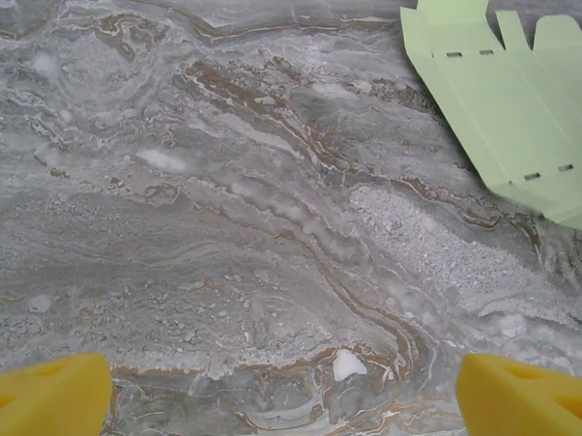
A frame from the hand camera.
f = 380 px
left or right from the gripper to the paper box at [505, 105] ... right
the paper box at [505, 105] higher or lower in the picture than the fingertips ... higher
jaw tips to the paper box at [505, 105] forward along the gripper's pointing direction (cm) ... 32.1
